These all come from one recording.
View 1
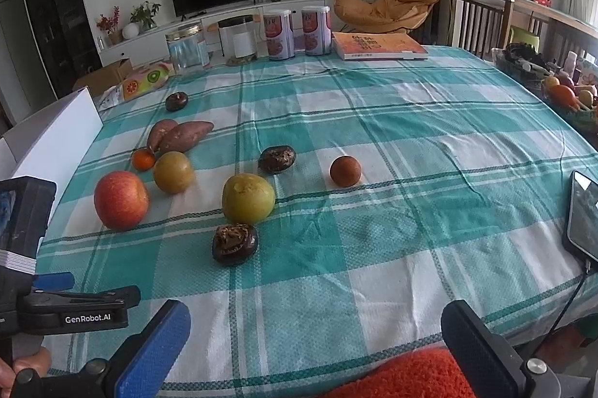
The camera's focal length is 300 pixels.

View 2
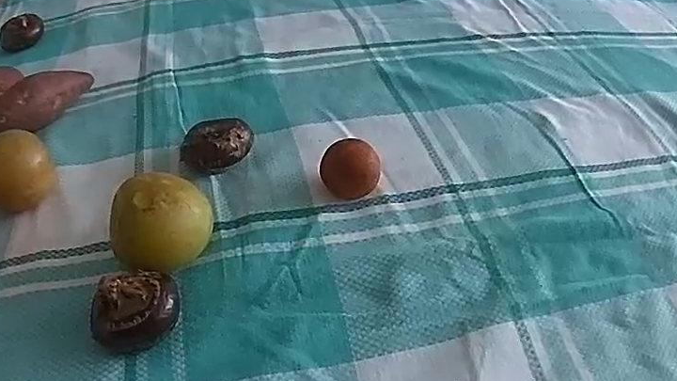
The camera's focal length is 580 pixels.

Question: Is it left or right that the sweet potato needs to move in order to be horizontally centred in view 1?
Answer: right

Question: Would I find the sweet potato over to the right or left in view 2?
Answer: left

